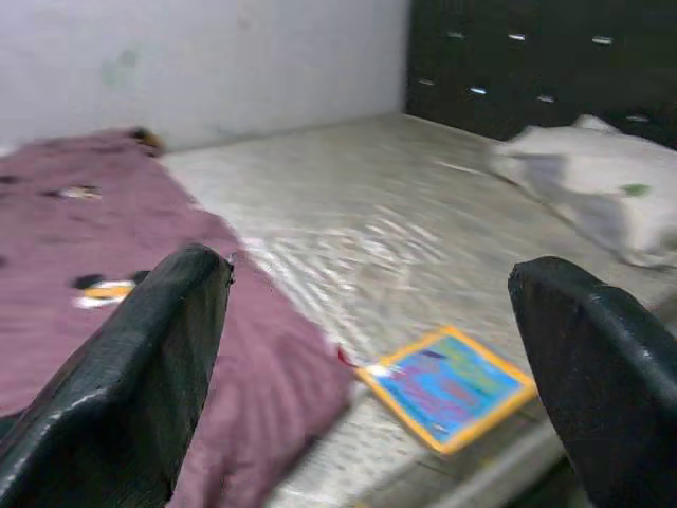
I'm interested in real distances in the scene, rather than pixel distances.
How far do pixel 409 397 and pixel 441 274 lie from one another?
0.30 meters

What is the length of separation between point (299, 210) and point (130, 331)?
966mm

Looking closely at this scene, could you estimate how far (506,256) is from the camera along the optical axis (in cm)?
82.9

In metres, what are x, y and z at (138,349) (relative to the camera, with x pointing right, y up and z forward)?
(-0.029, -0.014, 0.061)

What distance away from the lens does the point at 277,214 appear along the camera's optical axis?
100.4 centimetres

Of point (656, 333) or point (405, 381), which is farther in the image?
point (405, 381)

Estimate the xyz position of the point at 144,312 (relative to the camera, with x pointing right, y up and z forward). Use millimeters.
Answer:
(-31, -10, 68)

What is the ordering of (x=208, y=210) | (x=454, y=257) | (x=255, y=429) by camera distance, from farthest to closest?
(x=208, y=210)
(x=454, y=257)
(x=255, y=429)

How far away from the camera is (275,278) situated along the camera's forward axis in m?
0.77

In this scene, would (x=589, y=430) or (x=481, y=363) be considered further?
(x=481, y=363)

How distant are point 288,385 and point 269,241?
45.2 cm

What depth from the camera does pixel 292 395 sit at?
0.47 metres

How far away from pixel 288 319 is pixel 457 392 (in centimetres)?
24.8

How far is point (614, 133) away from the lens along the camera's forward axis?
102.3 cm

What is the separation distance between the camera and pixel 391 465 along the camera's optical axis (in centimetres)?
46.1

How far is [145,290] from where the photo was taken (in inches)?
2.94

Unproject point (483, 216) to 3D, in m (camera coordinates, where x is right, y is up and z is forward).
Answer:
(0.330, 0.080, 0.986)

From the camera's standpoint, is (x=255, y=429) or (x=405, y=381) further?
(x=405, y=381)

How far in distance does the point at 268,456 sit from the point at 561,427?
0.39 meters

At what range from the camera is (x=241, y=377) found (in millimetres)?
463

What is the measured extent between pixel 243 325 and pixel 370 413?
186mm

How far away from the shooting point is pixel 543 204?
41.25 inches

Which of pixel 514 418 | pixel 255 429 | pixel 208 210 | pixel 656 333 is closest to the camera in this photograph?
pixel 656 333
